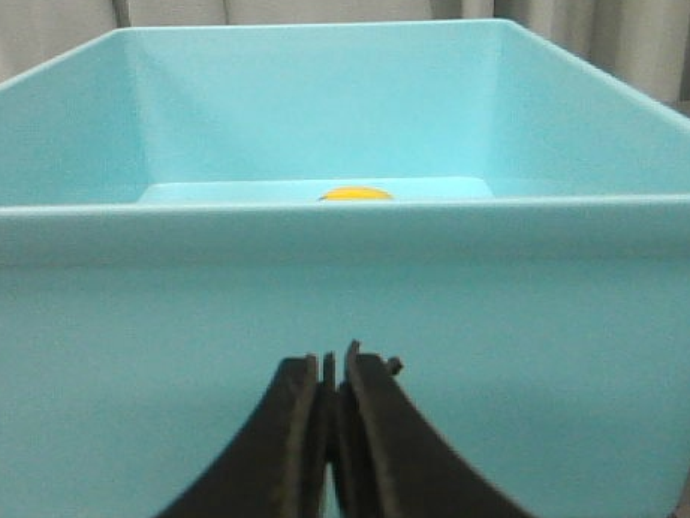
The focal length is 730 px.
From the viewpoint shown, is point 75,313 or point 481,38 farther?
point 481,38

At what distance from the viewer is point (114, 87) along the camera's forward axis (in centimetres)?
41.7

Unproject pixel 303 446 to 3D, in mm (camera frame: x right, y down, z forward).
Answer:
(-5, 23, 92)

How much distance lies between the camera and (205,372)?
0.183 m

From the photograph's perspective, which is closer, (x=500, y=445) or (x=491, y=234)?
(x=491, y=234)

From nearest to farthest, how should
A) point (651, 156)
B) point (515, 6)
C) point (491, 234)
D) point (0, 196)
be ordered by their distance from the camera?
point (491, 234) → point (651, 156) → point (0, 196) → point (515, 6)

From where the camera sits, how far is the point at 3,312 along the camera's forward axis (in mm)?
173

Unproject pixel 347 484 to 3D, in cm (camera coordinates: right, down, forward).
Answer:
(0.0, 3.3, 10.8)

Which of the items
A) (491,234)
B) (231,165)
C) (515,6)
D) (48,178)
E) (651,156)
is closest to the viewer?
(491,234)

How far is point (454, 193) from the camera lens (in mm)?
451

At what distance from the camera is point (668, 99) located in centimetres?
68.5

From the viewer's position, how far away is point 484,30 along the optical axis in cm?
43.9

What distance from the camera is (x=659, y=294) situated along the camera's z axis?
174 mm

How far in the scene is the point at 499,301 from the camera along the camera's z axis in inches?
6.85

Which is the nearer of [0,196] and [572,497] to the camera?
[572,497]

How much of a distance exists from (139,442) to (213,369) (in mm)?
31

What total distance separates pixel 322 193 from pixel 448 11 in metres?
0.292

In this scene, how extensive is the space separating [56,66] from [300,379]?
280mm

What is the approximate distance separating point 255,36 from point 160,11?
21.9 cm

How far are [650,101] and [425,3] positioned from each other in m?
0.431

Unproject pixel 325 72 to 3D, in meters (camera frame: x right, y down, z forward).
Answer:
(-0.012, -0.115, 0.449)

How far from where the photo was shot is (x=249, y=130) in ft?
1.519

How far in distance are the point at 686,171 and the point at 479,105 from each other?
25.5 centimetres
